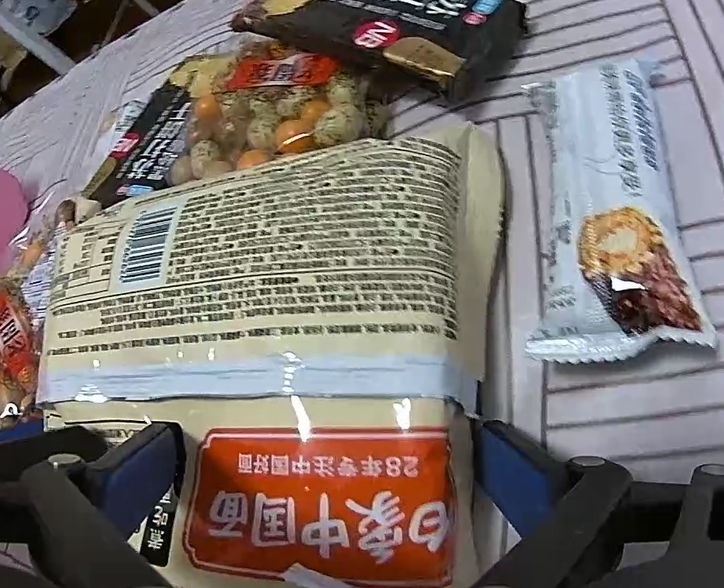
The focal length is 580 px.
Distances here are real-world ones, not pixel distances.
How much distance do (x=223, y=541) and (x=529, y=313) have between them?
0.101 meters

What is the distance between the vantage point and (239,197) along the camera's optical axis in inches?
5.96

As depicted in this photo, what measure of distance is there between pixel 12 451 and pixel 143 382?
0.145 ft

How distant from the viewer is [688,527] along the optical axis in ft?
0.220

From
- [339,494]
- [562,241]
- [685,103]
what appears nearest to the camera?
[339,494]

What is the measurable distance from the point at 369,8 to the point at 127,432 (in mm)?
172

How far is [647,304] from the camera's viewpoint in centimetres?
12.1

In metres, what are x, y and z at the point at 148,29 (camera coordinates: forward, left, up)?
(0.424, 0.172, 0.219)

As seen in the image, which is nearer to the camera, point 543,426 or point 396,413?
point 396,413

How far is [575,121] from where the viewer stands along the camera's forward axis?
5.80 inches

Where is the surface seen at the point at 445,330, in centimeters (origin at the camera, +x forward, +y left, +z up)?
(12.9, -1.9, -0.8)

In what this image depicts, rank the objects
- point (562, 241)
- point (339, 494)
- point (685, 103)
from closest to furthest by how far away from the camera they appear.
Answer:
point (339, 494), point (562, 241), point (685, 103)

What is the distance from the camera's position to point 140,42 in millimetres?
417

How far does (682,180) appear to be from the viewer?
15.0 cm

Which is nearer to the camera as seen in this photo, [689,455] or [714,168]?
[689,455]

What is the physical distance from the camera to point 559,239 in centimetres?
13.9

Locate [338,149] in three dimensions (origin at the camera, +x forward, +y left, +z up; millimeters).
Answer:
(151, 6, 38)

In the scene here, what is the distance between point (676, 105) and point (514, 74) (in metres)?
0.062

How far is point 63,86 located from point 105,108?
0.140 m

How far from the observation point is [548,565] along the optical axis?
63mm

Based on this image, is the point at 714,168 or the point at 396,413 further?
the point at 714,168

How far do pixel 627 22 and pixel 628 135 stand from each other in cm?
7.7

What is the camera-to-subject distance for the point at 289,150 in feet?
0.698
